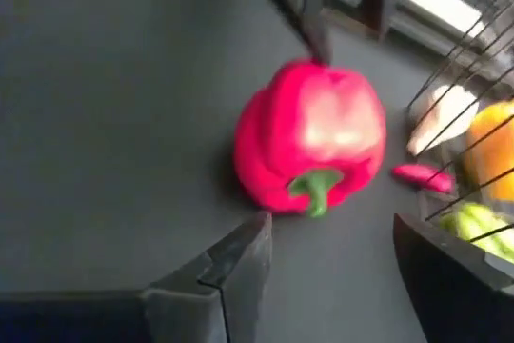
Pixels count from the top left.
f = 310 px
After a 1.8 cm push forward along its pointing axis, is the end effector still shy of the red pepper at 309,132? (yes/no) yes
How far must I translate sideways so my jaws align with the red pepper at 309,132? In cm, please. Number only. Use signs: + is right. -0.8
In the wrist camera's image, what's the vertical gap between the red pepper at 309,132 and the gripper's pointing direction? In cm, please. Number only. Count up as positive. +2.4
